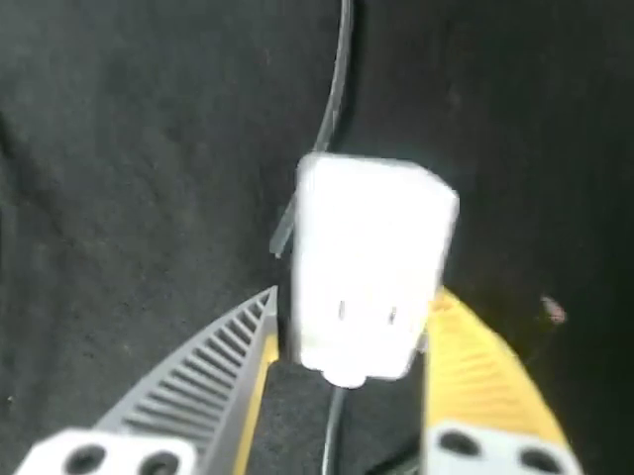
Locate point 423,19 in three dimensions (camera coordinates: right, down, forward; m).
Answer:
(0.028, -0.052, 0.110)

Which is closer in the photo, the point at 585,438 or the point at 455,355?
the point at 455,355

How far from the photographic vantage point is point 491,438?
0.07 m

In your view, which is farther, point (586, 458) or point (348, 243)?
point (586, 458)

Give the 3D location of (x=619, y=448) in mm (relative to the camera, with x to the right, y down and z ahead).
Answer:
(92, 63, 130)

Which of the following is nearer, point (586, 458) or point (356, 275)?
point (356, 275)

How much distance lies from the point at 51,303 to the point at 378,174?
3.98 inches

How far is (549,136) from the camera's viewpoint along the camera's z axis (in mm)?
113

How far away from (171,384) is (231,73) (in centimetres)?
7.5

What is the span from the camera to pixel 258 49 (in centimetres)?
11.3

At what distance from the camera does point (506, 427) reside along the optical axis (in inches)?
3.03

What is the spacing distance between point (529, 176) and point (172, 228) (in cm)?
9.5

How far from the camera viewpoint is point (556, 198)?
0.12 meters

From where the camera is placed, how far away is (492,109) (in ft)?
0.37

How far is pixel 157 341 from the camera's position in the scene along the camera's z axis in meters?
0.13

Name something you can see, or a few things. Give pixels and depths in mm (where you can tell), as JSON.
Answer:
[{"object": "black cable", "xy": [337, 89]}, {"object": "white outlet socket", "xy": [371, 257], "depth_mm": 107}]

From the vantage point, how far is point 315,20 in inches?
4.38

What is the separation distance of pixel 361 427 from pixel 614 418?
7.2 cm
